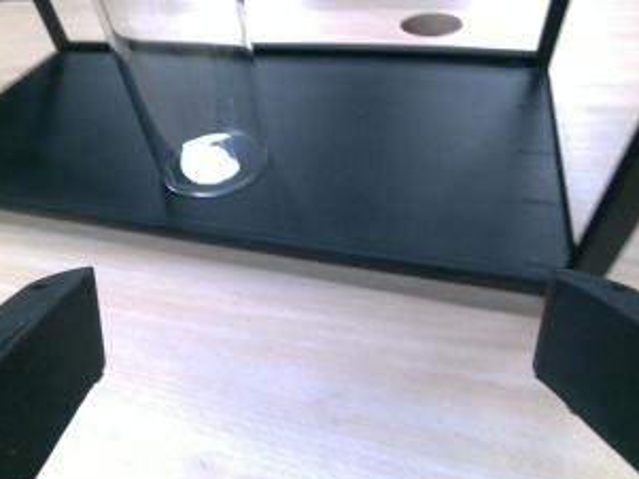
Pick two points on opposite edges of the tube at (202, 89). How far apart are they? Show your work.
True span ≈ 5.3 cm
Edge pixels: (141, 101), (254, 80)
Apparent span = √((254 - 141)² + (101 - 80)²) = 115 px
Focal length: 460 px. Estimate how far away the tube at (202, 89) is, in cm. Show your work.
Depth = focal length · true span / apparent span = 460 · 5.3 / 115 = 21.2 cm
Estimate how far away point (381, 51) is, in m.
0.322
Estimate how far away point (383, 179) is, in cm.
23.7
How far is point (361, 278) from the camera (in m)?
0.206
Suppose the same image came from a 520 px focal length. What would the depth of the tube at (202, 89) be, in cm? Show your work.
Depth = focal length · true span / apparent span = 520 · 5.3 / 115 = 24.0 cm
